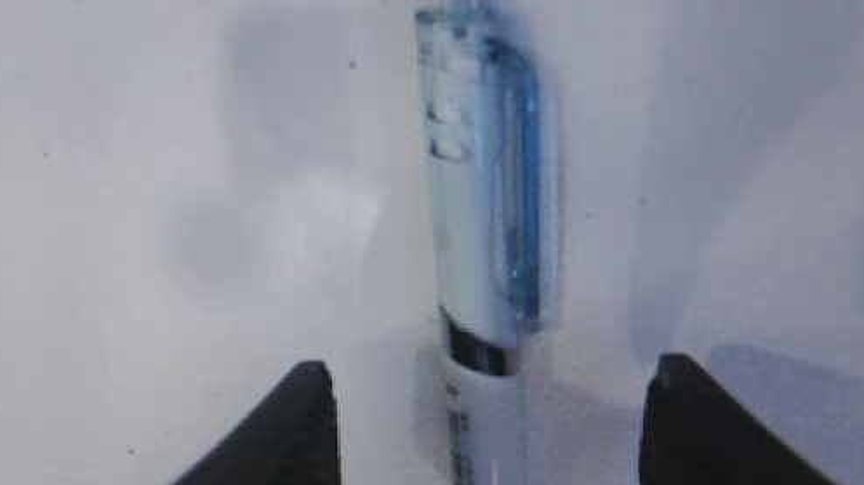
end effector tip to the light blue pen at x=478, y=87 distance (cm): 4.2
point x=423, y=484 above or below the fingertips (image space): below
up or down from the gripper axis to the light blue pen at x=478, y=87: up
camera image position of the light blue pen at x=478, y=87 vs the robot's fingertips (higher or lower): higher
